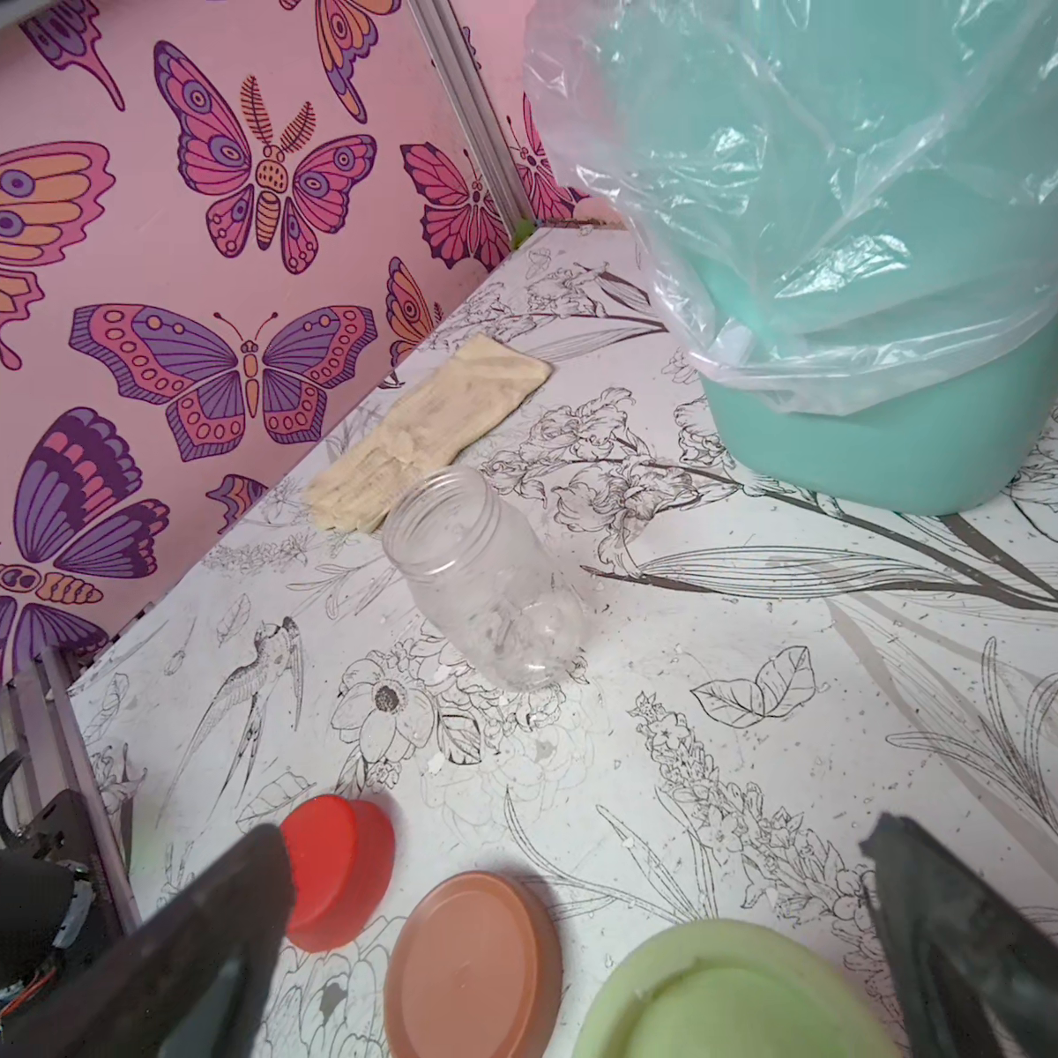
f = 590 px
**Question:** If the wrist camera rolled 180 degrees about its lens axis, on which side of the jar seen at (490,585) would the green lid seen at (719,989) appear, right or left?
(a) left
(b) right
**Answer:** a

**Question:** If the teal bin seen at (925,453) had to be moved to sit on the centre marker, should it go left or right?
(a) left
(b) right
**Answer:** a

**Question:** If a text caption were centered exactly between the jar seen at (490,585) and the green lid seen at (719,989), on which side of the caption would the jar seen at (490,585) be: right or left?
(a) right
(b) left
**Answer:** b

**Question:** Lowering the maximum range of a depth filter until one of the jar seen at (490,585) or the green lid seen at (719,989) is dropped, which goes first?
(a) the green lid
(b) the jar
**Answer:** b

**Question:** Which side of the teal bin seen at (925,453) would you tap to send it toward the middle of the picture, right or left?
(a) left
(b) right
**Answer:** b

